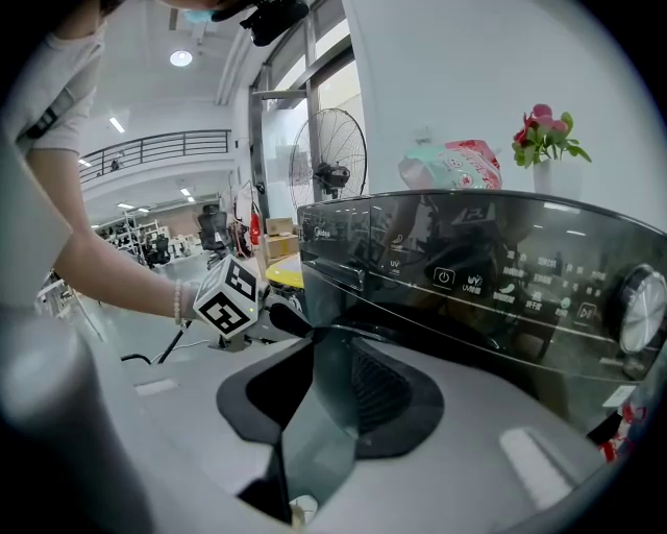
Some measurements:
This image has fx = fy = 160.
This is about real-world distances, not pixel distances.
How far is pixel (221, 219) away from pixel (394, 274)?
Roughly 319.5 cm in a straight line.
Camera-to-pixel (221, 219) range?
About 247.9 cm.
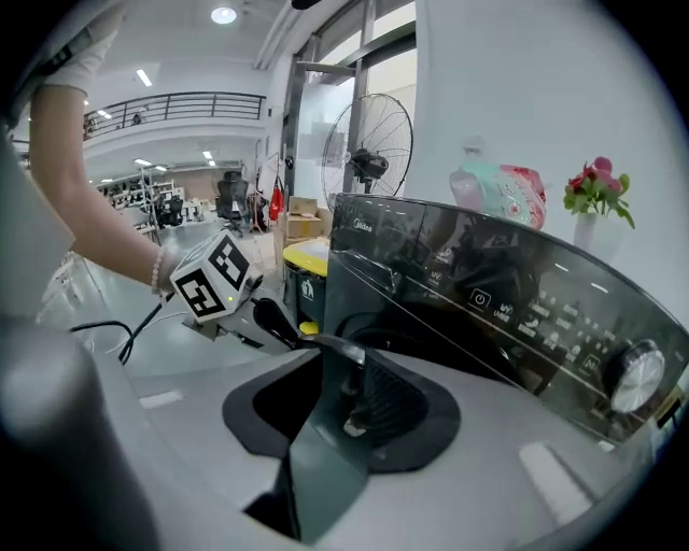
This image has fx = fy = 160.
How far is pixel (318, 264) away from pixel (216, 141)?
Roughly 550.6 cm in a straight line.
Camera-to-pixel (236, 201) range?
About 238.9 cm.
